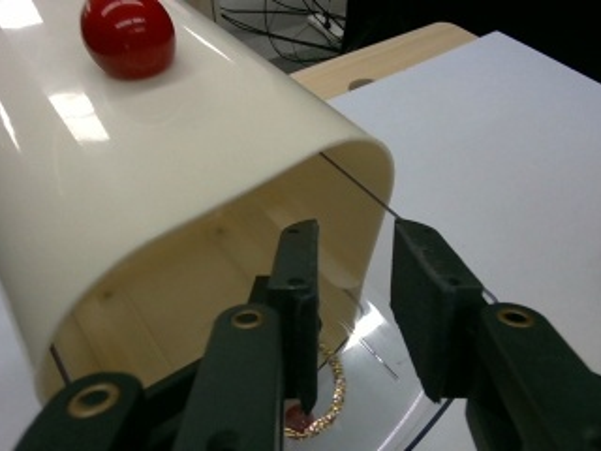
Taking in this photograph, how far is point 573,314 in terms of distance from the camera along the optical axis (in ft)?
1.020

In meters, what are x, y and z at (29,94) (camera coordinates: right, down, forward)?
(-0.080, -0.038, 0.124)

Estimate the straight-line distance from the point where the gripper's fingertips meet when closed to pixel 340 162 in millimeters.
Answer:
67

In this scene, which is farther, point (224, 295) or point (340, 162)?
point (224, 295)

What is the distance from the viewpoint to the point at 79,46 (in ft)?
0.451

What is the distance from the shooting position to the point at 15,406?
269mm

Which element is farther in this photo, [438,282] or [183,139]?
[183,139]

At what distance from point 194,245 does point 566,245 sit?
32.5 centimetres

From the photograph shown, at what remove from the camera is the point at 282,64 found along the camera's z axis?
65.50 inches

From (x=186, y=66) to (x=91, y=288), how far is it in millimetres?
77

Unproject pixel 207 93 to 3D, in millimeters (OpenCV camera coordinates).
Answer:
(-28, -40, 123)

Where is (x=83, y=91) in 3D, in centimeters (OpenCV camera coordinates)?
(-6.4, -4.0, 12.3)

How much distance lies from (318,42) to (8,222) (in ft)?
6.111

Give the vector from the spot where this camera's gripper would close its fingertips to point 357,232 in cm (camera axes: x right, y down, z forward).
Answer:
(1.0, -0.5, 7.2)

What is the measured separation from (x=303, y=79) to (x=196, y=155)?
469 mm

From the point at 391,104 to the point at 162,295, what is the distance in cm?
34.0

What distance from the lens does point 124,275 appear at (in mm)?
311

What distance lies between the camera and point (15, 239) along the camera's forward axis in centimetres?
10.3

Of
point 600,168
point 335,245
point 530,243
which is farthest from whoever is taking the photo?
point 600,168

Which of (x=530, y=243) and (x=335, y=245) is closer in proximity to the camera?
(x=335, y=245)

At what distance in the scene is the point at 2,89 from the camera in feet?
0.417

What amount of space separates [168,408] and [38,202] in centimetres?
6.6

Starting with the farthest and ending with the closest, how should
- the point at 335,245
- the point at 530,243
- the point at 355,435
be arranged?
the point at 530,243 > the point at 355,435 > the point at 335,245

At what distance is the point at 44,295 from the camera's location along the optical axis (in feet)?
0.303

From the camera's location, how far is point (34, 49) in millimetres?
137

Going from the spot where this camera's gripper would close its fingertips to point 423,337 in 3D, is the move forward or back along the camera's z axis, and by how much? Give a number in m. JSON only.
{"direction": "back", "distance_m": 0.030}

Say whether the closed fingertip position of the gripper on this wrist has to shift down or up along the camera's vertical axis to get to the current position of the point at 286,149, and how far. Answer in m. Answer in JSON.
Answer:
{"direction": "up", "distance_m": 0.028}
